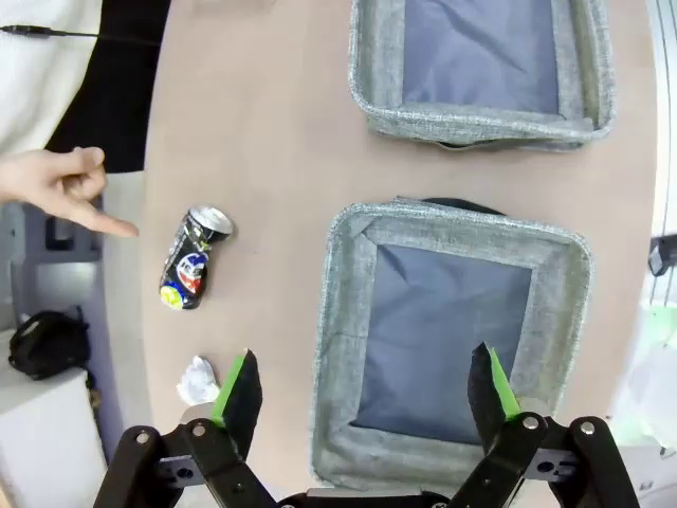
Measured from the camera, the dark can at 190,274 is 39.1 centimeters away.
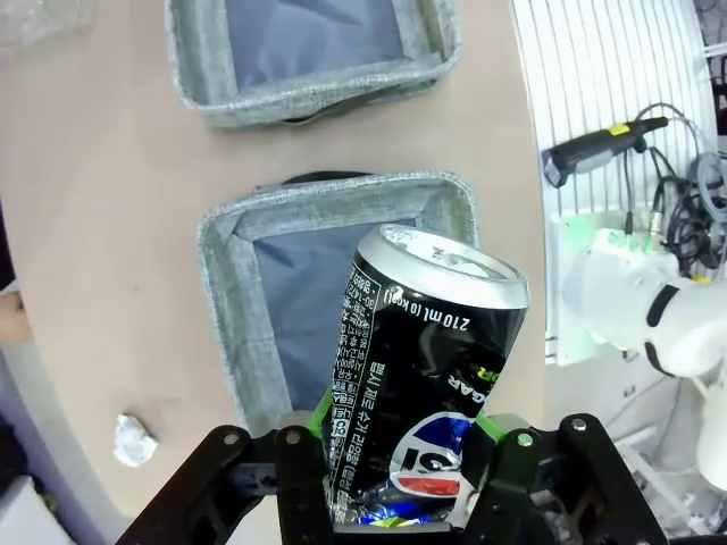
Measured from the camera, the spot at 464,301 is 9.6 centimeters away.
